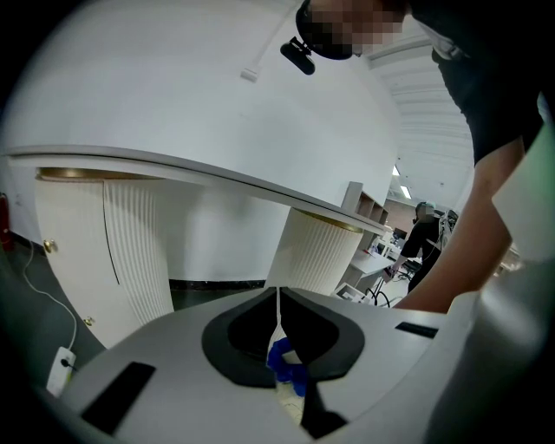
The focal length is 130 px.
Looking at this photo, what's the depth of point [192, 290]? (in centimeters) 70.4
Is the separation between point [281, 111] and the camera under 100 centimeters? Yes
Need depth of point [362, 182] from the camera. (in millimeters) 1079
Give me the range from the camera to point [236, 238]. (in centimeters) 75.1
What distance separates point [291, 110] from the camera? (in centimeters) 61.3
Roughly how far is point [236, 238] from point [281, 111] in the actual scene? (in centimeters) 77.3
